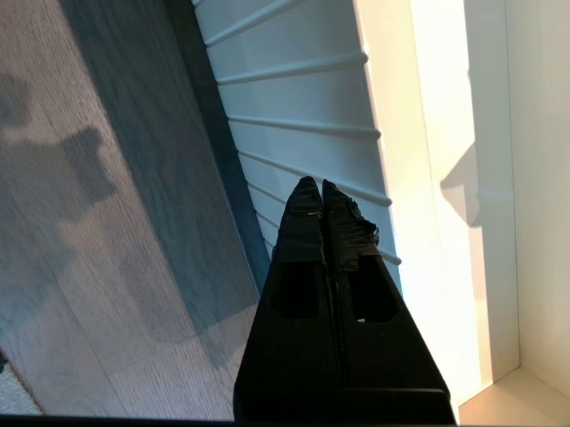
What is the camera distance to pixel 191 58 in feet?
1.551

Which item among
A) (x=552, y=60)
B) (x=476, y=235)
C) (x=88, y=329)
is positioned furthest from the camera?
(x=88, y=329)

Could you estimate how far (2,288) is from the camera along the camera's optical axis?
44.7 cm

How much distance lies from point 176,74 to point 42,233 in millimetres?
239

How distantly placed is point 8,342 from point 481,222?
1.721 feet

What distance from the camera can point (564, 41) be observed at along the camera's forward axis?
0.253m

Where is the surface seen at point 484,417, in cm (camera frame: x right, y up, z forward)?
(18.2, -18.6, 36.1)

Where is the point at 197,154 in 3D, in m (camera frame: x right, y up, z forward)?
(-0.110, 0.075, 0.506)

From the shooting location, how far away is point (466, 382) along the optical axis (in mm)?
373

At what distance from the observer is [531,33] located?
269 millimetres

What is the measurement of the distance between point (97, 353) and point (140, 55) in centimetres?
37.3

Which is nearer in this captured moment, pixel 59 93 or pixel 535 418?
pixel 535 418

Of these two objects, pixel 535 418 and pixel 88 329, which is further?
pixel 88 329

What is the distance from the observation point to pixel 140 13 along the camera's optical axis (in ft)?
1.455

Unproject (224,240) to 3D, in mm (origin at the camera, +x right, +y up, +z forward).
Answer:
(-83, -37, 549)

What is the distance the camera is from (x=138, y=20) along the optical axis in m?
0.444

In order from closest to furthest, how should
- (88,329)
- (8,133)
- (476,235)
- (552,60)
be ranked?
(552,60) → (476,235) → (8,133) → (88,329)

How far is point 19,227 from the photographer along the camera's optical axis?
440mm

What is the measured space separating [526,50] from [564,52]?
2.7cm

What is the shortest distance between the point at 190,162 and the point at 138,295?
0.608 ft

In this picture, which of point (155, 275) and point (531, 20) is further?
point (155, 275)

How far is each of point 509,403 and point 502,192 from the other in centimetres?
20.0

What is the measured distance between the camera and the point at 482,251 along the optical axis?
336mm
